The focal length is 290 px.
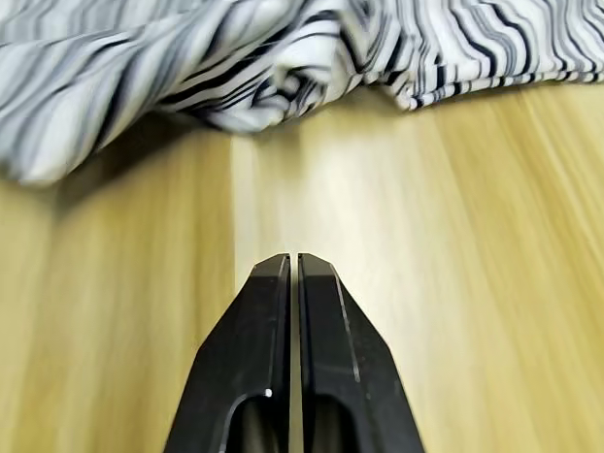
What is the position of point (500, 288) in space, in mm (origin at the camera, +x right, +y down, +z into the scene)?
(90, 28, 134)

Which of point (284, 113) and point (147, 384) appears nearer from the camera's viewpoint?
point (147, 384)

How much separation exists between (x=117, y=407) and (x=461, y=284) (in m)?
0.15

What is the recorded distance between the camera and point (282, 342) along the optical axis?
0.06 metres

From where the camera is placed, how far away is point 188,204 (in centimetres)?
13.7

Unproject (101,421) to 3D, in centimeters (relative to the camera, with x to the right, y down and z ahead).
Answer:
(-7.2, 7.0, 10.1)

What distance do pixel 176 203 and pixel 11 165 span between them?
6.1 centimetres

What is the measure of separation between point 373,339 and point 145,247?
0.354ft

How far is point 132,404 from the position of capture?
0.10 metres

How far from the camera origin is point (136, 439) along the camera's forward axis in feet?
0.32

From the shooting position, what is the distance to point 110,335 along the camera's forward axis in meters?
0.11

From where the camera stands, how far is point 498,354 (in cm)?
11.9

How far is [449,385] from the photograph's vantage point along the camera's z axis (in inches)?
4.47

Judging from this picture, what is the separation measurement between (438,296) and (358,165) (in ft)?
0.23

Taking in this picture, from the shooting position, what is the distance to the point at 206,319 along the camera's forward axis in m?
0.11

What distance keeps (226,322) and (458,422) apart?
0.336 feet

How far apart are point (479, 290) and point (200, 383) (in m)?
0.12

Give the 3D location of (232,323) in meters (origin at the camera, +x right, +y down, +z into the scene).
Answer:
(-0.015, 0.022, 0.064)

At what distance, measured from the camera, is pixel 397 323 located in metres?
0.12
